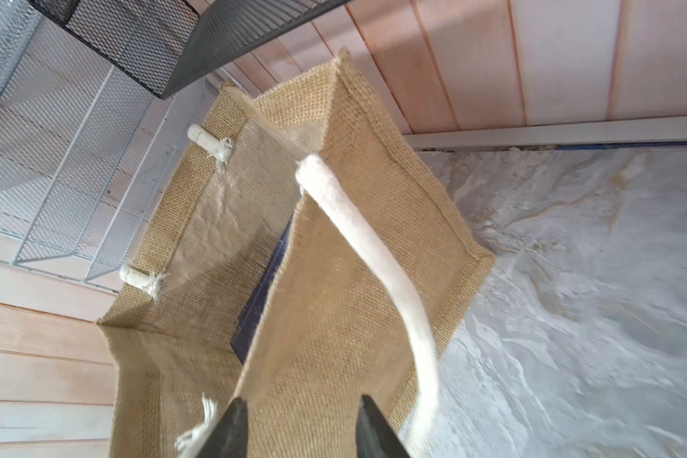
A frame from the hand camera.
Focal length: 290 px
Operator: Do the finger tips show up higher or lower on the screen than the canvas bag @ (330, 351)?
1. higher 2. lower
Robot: 2. lower
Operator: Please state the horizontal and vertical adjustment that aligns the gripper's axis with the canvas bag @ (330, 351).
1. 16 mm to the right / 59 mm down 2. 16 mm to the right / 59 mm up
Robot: 1. 16 mm to the right / 59 mm down
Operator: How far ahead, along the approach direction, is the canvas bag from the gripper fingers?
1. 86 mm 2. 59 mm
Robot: 1. 86 mm
